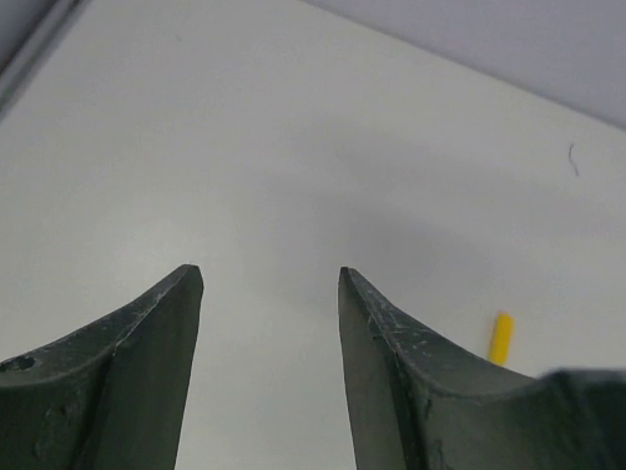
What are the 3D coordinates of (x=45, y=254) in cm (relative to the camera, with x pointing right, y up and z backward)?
(-19.9, -1.5, -35.3)

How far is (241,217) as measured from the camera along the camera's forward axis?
39.1cm

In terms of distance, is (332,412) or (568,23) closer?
(332,412)

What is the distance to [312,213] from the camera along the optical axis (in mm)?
404

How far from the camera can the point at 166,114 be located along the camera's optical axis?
0.411 m

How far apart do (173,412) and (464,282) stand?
331mm

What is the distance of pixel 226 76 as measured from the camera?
1.424ft

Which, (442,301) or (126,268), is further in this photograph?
(442,301)

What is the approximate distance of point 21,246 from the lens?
352 millimetres

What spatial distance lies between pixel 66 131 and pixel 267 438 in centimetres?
28.8

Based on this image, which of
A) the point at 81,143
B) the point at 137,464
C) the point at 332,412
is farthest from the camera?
the point at 81,143

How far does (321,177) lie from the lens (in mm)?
417

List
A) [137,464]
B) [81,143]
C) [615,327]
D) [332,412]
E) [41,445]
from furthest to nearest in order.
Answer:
[615,327], [81,143], [332,412], [137,464], [41,445]

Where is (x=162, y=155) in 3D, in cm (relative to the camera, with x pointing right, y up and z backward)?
(-12.5, 6.6, -39.7)

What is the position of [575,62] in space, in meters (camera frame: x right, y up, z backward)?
(0.242, 0.159, -0.455)

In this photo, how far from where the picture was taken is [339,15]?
0.483 m

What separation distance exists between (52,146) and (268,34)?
22.0 centimetres

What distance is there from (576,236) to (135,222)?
0.379 meters

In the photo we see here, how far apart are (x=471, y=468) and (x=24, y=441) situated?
48 millimetres

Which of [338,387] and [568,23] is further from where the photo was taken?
[568,23]

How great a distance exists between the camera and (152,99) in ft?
1.354

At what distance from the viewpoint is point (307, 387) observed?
0.357 metres

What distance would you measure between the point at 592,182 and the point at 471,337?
0.204m
